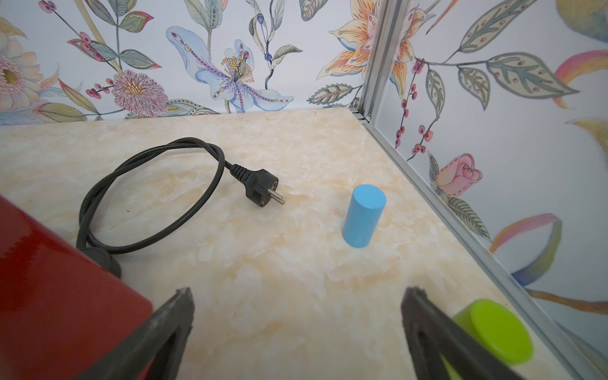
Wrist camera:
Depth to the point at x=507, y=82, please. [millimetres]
242 millimetres
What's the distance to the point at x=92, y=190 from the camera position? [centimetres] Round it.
24 centimetres
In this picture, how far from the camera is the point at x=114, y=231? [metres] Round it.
0.22 metres
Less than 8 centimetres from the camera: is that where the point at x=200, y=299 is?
no
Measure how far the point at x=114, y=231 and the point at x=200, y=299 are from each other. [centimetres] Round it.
12 centimetres
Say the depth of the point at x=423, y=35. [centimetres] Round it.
35 centimetres
